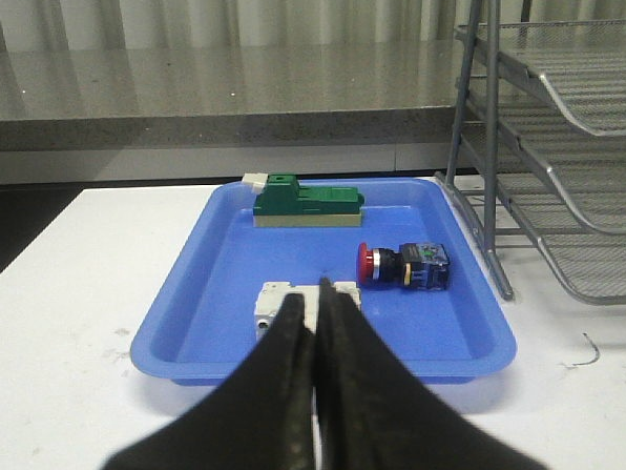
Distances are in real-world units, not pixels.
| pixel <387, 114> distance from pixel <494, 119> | 22 centimetres |
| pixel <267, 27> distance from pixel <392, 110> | 66 centimetres |
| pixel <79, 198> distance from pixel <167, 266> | 24 centimetres |
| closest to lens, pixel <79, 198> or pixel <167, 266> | pixel <167, 266> |
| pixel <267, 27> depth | 119 centimetres |
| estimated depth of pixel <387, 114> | 65 centimetres |
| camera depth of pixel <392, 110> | 65 centimetres |
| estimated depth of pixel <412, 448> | 6 centimetres |
